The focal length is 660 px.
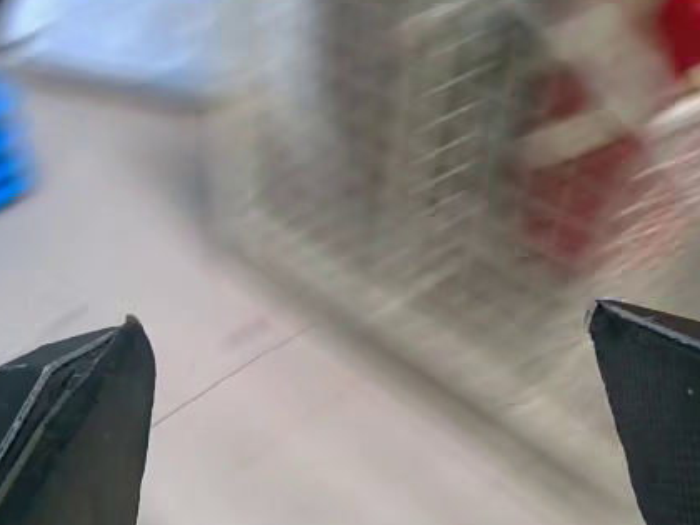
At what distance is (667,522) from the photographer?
8.2cm

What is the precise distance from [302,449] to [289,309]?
0.238 ft

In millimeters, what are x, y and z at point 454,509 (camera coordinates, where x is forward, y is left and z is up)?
(221, -35, -84)

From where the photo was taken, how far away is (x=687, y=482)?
0.252 feet

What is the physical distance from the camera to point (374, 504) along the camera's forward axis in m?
0.220

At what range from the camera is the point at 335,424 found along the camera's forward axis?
24.7 centimetres

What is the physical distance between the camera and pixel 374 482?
22.7 cm

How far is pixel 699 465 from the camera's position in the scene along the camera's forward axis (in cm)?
7.5

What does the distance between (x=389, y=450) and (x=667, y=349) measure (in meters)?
0.169

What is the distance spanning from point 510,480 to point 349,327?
0.302 ft

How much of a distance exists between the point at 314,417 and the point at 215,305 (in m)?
0.074

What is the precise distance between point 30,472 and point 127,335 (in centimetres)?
2.9

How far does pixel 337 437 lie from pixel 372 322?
0.188ft

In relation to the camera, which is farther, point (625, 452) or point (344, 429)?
point (344, 429)

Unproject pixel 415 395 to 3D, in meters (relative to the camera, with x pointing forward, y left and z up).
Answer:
(0.259, -0.026, -0.053)

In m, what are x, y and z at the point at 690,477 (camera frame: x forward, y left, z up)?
(0.077, -0.039, -0.025)

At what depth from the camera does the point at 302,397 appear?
0.839ft

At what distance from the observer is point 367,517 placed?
21.6 cm

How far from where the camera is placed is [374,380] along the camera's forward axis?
0.263m
